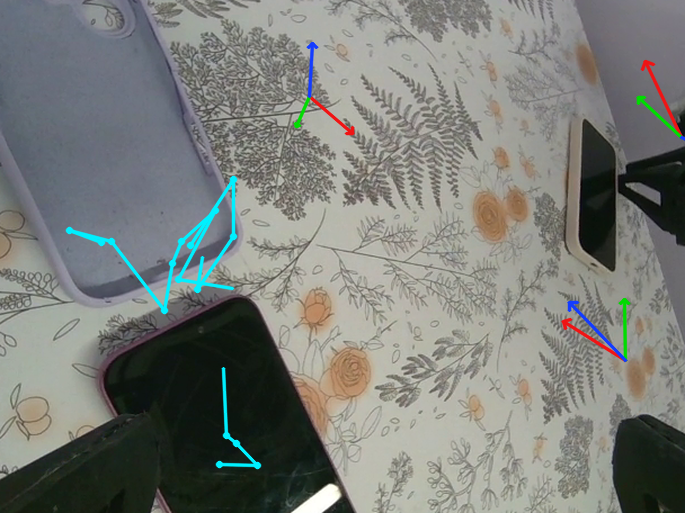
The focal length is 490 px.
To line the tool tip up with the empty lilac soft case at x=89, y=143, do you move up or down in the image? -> up
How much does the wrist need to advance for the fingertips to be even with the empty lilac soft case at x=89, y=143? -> 128 mm
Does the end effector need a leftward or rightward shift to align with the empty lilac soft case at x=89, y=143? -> left
